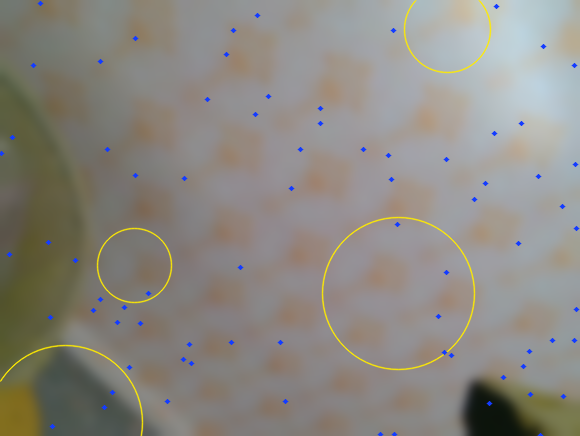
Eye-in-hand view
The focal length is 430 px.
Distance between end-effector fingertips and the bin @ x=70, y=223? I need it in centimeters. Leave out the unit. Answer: 24.0
